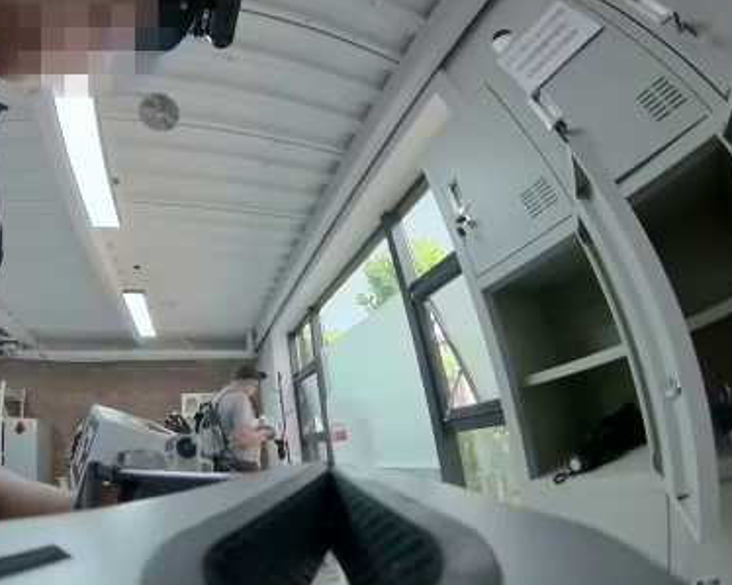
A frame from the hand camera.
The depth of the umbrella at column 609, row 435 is 0.47 m.
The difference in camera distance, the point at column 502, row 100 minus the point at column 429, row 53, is -0.74 m.
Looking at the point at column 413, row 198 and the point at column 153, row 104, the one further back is the point at column 413, row 198.
